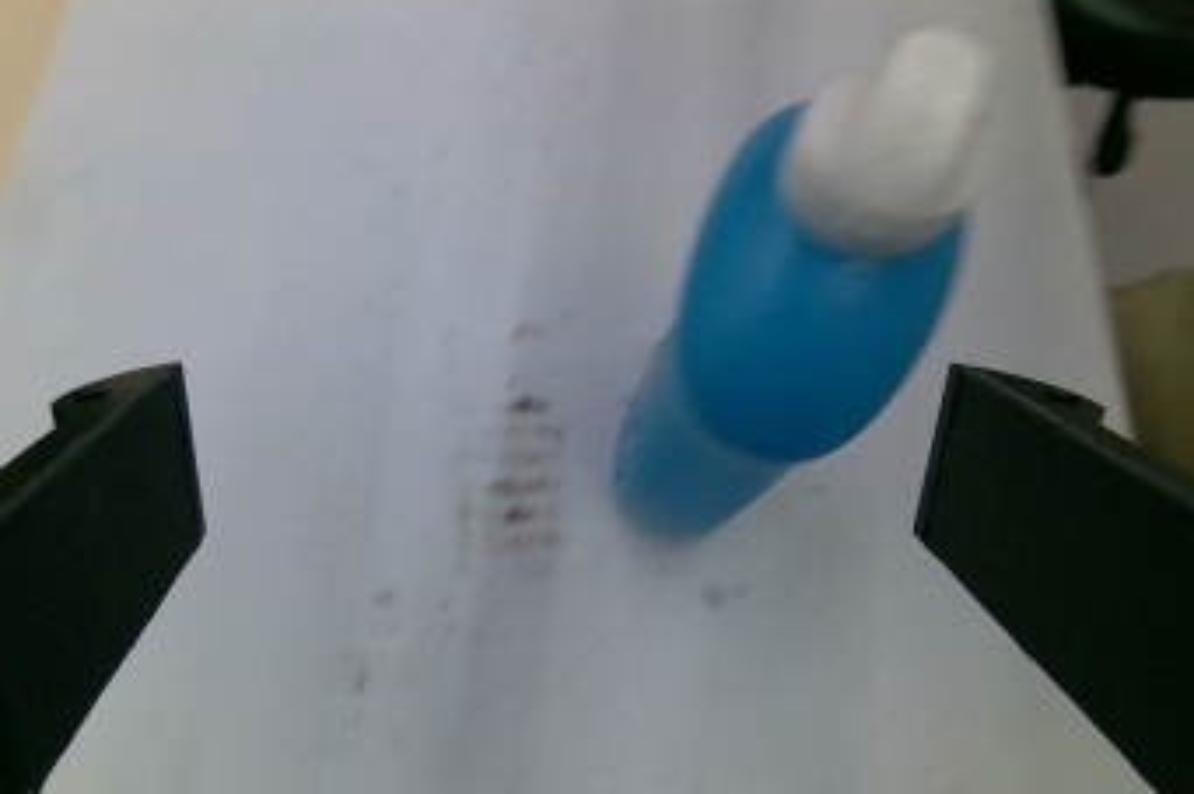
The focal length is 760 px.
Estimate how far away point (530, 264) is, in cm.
33.8
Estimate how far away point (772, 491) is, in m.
0.299
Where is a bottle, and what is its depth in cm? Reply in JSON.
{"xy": [828, 246], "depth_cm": 14.1}
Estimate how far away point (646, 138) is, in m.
0.355
